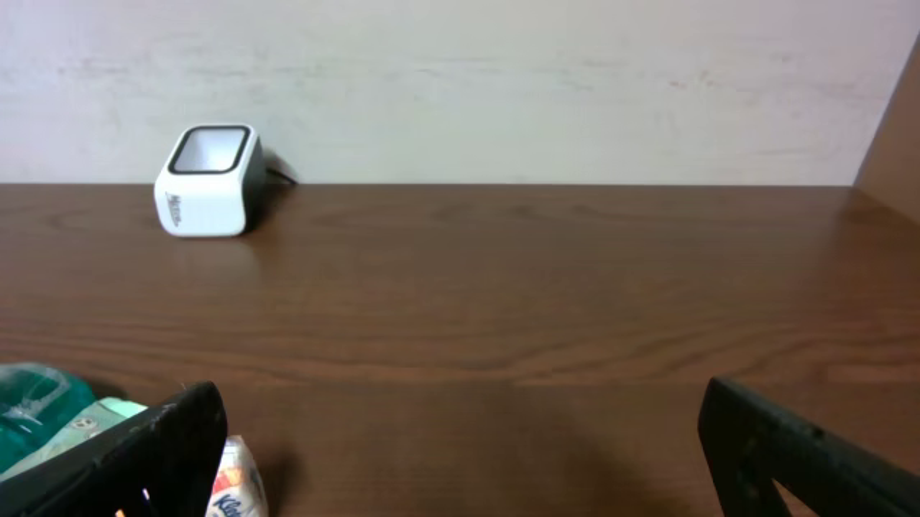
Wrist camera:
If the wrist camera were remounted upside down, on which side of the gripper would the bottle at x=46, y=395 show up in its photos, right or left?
Right.
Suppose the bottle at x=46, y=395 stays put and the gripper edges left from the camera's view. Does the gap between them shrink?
Yes.
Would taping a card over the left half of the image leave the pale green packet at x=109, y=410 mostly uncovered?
No.
